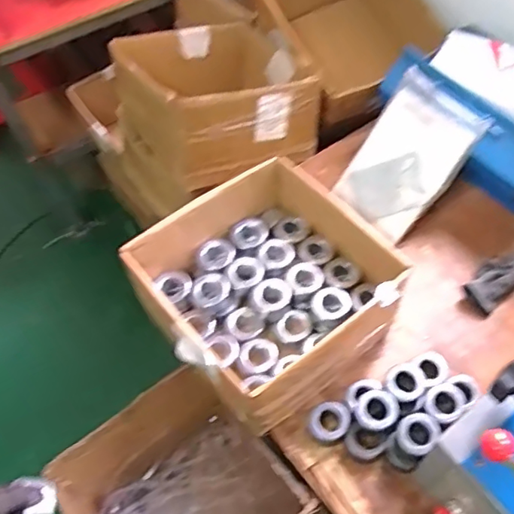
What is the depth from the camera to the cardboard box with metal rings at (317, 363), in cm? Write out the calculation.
Edges: (197, 198), (342, 375)
True span parallel to the image plane ≈ 37.1 cm
Span in the image = √((342 - 197)² + (375 - 198)²) = 229 px
Focal length ≈ 540 px
Depth = focal length × true span / span in the image = 540 × 37.1 / 229 = 87.5 cm
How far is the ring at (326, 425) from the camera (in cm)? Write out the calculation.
Edges: (307, 422), (351, 422)
True span parallel to the image plane ≈ 6.7 cm
Span in the image = 351 - 307 = 44 px
Depth = focal length × true span / span in the image = 540 × 6.7 / 44 = 82.2 cm
